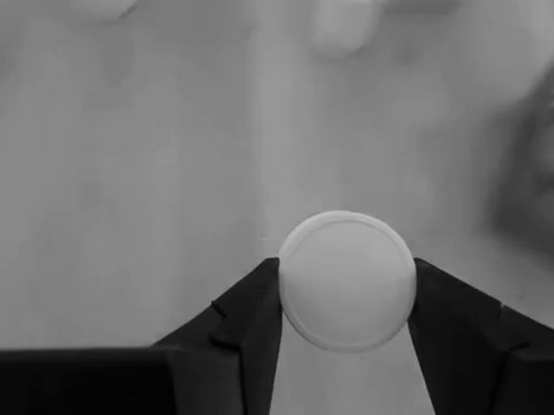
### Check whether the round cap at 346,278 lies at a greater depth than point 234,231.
nope

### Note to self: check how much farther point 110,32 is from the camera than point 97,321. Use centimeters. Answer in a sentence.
The gap is 6.1 cm.

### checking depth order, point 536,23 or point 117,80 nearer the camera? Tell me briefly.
Point 117,80.

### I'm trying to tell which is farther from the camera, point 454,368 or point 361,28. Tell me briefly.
Looks like point 361,28.

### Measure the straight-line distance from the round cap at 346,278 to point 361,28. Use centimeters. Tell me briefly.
Close to 20.7 cm.

